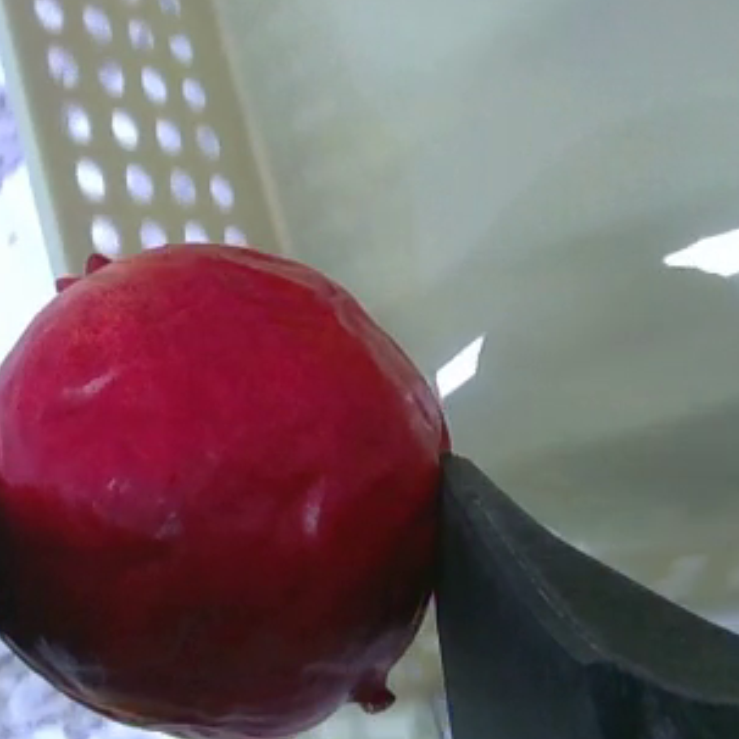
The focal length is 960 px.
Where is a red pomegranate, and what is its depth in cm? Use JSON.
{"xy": [213, 447], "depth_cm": 11.6}
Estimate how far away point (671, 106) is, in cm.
21.6
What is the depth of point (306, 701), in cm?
12.1
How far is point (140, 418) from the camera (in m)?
0.117
